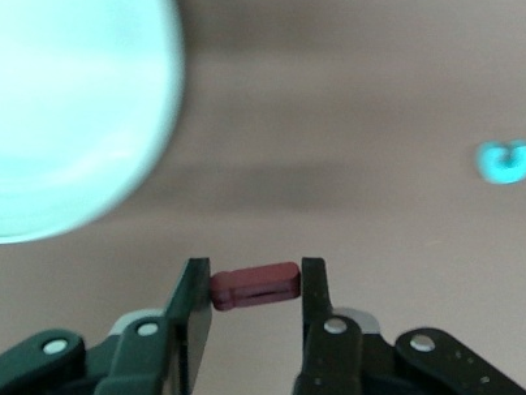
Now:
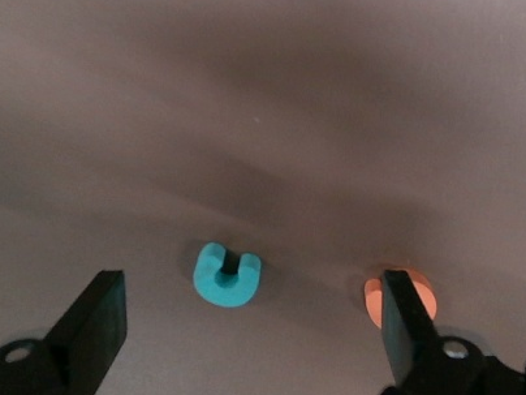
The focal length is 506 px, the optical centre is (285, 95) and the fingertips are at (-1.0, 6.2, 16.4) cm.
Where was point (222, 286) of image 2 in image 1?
[508, 167]
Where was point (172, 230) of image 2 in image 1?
[452, 145]
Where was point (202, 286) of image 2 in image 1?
[491, 174]
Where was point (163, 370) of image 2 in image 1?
[472, 260]
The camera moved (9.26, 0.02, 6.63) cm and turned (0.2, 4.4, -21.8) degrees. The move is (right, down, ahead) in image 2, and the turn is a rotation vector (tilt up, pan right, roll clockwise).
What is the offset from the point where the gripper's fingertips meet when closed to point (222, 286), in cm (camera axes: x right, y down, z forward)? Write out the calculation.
Same point in image 1: (508, 167)
Lens distortion: small
Corrected for the turn = (508, 167) rotated by (-0.2, -4.4, 21.8) degrees = (423, 235)
Shift in x = 423 - 222 = 201 px
Pixels from centre = 423 - 285 = 138 px
Depth = (focal length × move right - pixels from centre × move ahead) / shift = (506 × 9.26 - 138 × 6.63) / 201 = (4685.56 - 914.94) / 201 = 3770.62 / 201 = 18.8 cm
Right of the camera = (x - centre x) × depth / focal length = (222 - 285) × 18.8 / 506 = -2.3 cm
Down from the camera = (y - centre y) × depth / focal length = (286 - 95) × 18.8 / 506 = 7.1 cm
From the fingertips = (right, down, depth) - fingertips = (-2.3, 7.1, 18.8) - (-1.0, 6.2, 16.4) = (-1.3, 0.9, 2.4) cm
Is that point where the fingertips would close? no
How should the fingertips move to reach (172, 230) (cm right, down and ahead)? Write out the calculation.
Same point in image 1: (452, 145)
Lens distortion: small
Corrected for the turn = (452, 145) rotated by (-0.2, -4.4, 21.8) degrees = (381, 196)
Shift in x = 381 - 172 = 209 px
Pixels from centre = 381 - 285 = 96 px
Depth = (focal length × move right - pixels from centre × move ahead) / shift = (506 × 9.26 - 96 × 6.63) / 209 = (4685.56 - 636.48) / 209 = 4049.08 / 209 = 19.4 cm
Right of the camera = (x - centre x) × depth / focal length = (172 - 285) × 19.4 / 506 = -4.3 cm
Down from the camera = (y - centre y) × depth / focal length = (230 - 95) × 19.4 / 506 = 5.2 cm
From the fingertips = (right, down, depth) - fingertips = (-4.3, 5.2, 19.4) - (-1.0, 6.2, 16.4) = (-3.3, -1.0, 3.0) cm
Is that point where the fingertips would close? no
